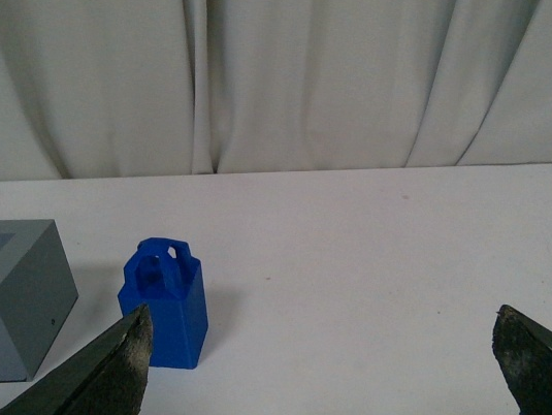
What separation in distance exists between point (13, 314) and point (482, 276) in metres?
0.40

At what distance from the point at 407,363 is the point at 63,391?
287 mm

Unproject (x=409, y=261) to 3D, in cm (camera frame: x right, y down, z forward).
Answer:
(13.8, 5.6, 42.2)

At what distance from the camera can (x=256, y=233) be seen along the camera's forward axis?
47.0 cm

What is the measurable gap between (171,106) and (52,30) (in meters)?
0.16

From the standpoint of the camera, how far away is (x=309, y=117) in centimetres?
56.7

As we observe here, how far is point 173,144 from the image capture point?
0.57m

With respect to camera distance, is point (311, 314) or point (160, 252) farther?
point (311, 314)

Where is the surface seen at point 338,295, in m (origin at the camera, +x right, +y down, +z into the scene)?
(0.058, 0.081, 0.375)

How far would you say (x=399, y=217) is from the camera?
50.0 cm

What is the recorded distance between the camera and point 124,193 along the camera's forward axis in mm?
563

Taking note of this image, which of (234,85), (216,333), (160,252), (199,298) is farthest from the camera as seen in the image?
(234,85)

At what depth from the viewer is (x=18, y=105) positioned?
1.689ft

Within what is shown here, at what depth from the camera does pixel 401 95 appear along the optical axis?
1.816 ft

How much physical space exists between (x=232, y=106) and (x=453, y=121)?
0.31 m

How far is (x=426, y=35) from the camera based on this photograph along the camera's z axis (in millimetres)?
510

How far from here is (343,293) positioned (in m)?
0.38

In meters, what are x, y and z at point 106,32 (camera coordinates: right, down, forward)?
(-0.196, -0.203, 0.483)

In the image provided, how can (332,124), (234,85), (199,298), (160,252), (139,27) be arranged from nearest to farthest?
(160,252) → (199,298) → (139,27) → (234,85) → (332,124)

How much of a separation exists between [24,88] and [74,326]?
0.33 m

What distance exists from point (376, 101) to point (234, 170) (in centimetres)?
22.3

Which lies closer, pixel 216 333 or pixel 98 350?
pixel 98 350
